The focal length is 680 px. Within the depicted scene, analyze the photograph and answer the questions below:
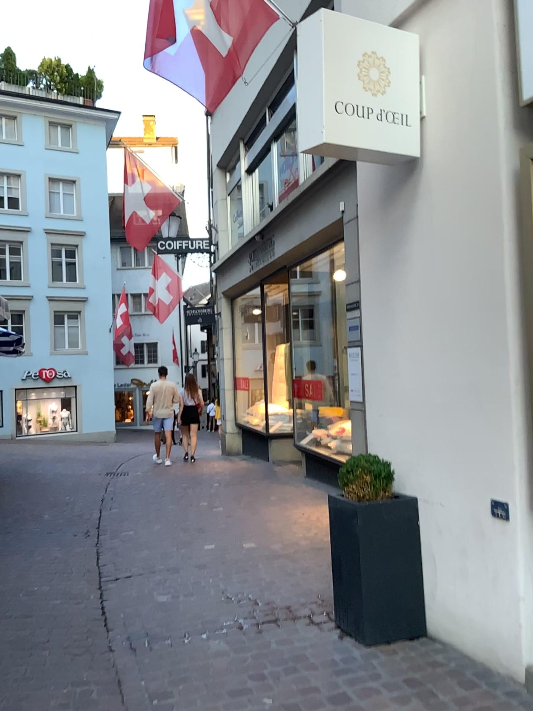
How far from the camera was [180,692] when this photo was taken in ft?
9.80

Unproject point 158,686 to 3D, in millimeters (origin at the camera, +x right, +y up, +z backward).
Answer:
(-486, -1488, -3066)

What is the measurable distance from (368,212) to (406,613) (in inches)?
85.0

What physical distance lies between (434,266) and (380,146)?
64cm

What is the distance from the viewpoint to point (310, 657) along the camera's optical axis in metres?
3.34

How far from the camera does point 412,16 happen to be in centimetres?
344

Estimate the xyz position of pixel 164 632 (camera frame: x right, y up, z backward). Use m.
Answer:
(-0.57, -1.54, -3.80)

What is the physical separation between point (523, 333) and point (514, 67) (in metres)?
1.12

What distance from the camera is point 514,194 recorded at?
2871 mm

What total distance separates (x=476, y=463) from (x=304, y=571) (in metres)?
1.88

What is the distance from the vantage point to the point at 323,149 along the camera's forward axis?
125 inches

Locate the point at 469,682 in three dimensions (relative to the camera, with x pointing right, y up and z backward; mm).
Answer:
(876, -1412, -2967)

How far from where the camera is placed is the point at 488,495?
3002 mm

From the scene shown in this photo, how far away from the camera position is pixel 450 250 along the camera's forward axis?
3.21 m

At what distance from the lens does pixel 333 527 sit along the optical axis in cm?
352

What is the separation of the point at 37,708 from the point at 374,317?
2.53m

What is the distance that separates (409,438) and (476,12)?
204cm

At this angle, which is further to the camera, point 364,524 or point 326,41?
point 364,524

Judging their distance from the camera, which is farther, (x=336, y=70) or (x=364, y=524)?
(x=364, y=524)

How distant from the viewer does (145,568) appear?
4.78 metres
